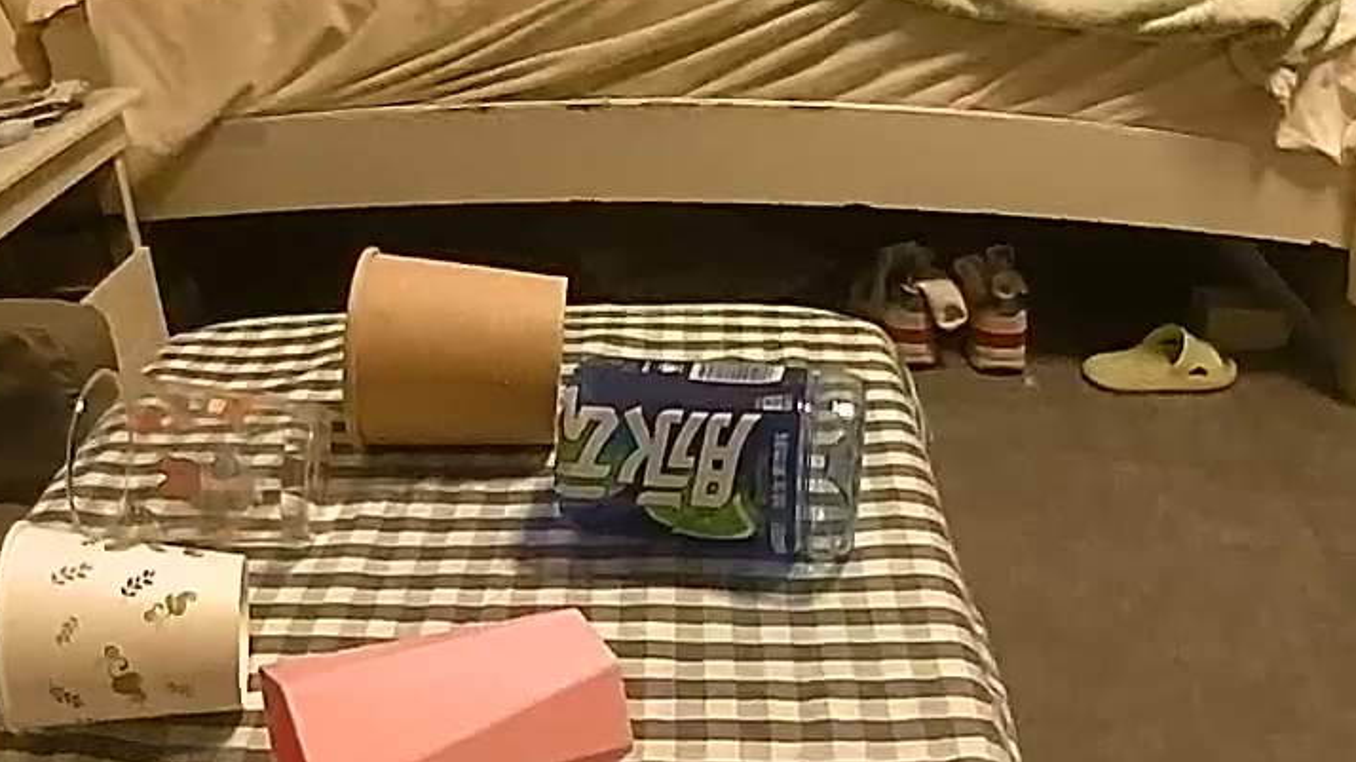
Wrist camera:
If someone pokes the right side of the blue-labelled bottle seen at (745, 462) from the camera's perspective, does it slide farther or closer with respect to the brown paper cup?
closer
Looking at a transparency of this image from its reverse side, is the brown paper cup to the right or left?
right
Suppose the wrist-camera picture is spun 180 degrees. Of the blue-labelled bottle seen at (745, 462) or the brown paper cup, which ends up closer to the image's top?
the blue-labelled bottle
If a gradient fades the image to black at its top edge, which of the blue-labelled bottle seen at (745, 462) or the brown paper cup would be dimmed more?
the brown paper cup
